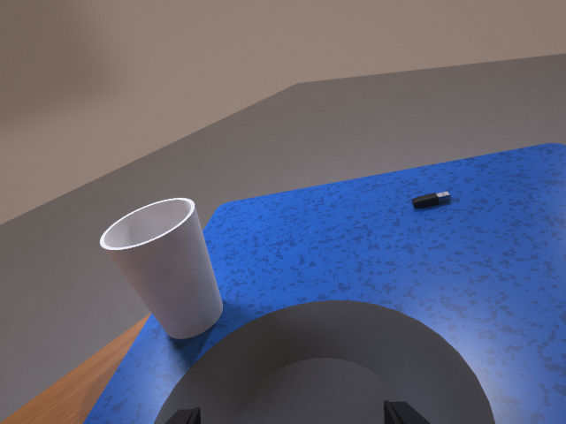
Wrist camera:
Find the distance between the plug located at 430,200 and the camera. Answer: 41.0 cm
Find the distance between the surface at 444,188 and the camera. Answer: 43.9 cm
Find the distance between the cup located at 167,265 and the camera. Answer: 29.8 cm
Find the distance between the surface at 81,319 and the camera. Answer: 202.2 cm
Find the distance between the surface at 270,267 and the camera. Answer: 39.7 cm
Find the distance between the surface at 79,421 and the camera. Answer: 29.0 cm
